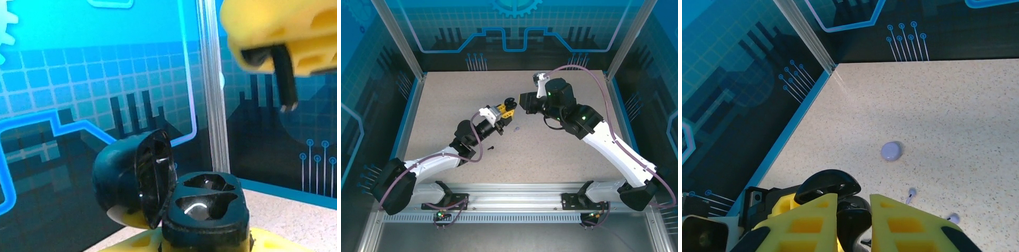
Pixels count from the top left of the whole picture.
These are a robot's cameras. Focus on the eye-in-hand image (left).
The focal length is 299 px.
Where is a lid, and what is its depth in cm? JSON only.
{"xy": [136, 177], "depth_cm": 7.1}
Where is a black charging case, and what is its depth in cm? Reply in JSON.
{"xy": [203, 250], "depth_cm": 6.0}
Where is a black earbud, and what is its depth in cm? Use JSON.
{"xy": [285, 84], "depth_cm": 9.6}
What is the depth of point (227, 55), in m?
0.815
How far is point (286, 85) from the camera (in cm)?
9.6
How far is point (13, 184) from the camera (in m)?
0.506
